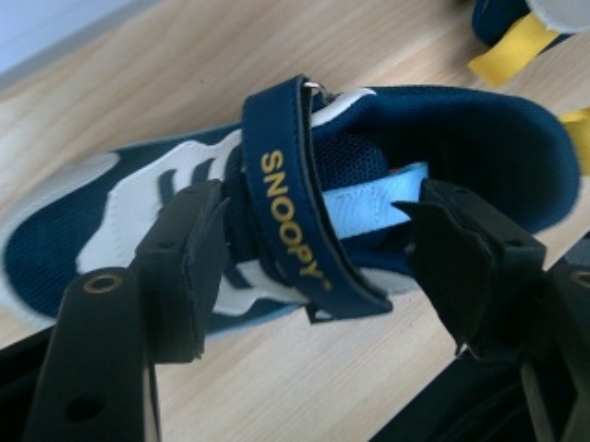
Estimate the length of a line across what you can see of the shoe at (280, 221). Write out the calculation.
Real span ≈ 8.3 cm
Edges: (266, 90), (290, 310)
Span in pixels = √((290 − 266)² + (310 − 90)²) = 221 px
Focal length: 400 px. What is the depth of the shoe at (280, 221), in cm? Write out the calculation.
Depth = focal length × real span ÷ span in pixels = 400 × 8.3 ÷ 221 = 15.0 cm
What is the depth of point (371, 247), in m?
0.147
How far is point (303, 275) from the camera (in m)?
0.129
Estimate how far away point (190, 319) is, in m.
0.079
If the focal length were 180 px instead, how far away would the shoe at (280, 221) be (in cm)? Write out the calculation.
Depth = focal length × real span ÷ span in pixels = 180 × 8.3 ÷ 221 = 6.8 cm
